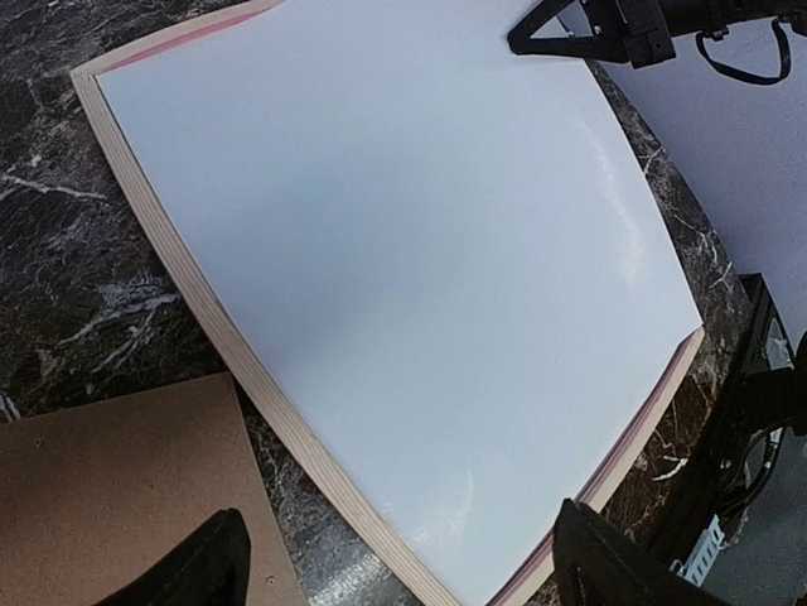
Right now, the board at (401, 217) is twenty centimetres from the gripper tips.
